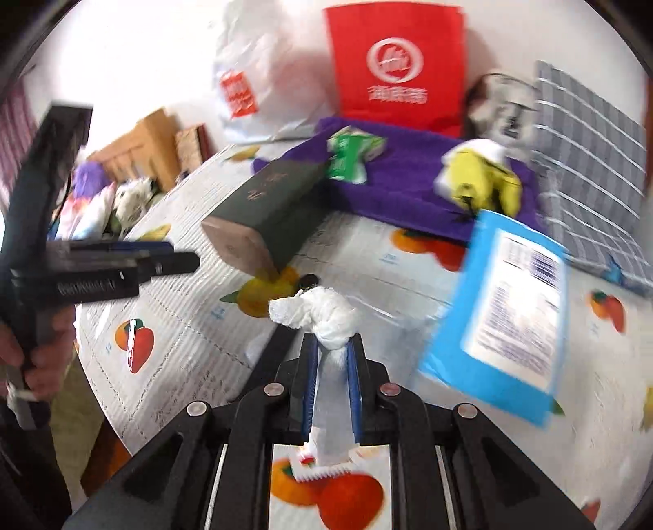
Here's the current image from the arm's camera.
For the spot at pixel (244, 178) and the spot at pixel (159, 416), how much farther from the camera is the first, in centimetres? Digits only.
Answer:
21.5
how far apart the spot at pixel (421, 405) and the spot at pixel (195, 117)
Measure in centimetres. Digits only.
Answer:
98.3
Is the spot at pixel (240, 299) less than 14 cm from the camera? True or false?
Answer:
false
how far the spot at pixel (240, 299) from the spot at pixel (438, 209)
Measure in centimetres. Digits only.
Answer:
20.8
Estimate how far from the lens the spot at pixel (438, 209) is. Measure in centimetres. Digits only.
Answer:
21.9
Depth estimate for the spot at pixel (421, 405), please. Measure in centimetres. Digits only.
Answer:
6.7
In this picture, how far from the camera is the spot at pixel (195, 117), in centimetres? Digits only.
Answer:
65.4
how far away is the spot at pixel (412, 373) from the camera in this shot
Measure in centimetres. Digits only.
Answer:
16.9
